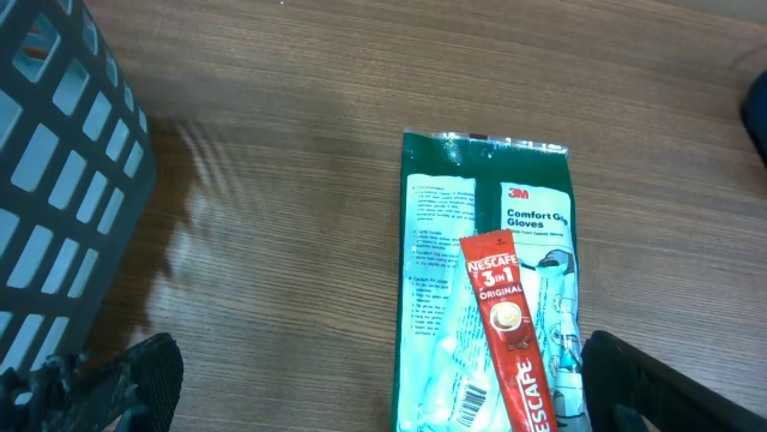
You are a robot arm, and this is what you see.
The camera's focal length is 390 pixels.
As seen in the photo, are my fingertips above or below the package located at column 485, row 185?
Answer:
Below
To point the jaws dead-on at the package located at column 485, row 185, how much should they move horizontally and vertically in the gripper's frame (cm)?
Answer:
7.6 cm right, 3.5 cm down
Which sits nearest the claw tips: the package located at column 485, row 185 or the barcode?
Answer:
The barcode
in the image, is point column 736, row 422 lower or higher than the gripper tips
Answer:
Lower
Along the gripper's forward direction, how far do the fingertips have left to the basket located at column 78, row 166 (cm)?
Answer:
10.2 cm
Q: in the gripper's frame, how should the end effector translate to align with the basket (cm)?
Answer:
14.4 cm left, 1.4 cm up
